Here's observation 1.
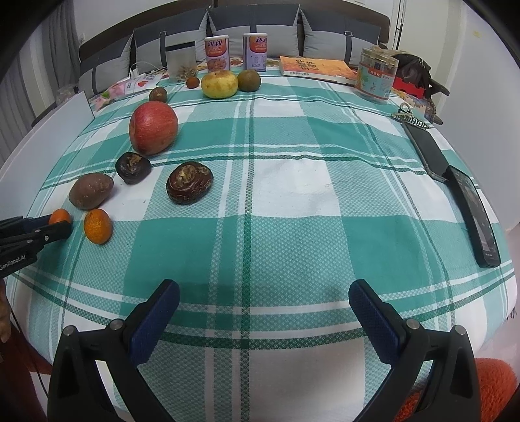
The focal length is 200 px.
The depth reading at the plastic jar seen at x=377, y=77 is 29.3 centimeters.
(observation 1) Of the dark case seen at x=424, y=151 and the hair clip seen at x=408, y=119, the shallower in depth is the dark case.
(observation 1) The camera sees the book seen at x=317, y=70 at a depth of 39.4 centimeters.
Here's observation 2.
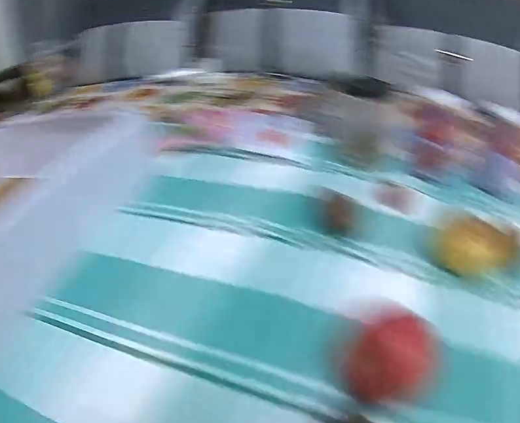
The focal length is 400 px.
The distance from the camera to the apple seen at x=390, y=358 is 22.3 centimeters.
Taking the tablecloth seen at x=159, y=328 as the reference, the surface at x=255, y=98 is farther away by 81.7 centimeters.
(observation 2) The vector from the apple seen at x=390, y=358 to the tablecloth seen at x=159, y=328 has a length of 18.7 centimeters.
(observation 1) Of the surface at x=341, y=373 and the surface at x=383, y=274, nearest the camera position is the surface at x=341, y=373.
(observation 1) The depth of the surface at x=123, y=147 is 23.1 centimeters.
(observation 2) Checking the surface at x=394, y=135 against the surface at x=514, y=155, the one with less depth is the surface at x=514, y=155.
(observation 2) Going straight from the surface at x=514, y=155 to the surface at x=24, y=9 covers 199.2 centimeters.
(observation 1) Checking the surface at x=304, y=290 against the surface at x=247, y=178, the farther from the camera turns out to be the surface at x=247, y=178.
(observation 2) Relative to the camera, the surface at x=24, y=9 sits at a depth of 152.3 centimeters.
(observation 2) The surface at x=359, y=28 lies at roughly 123.9 centimeters from the camera.
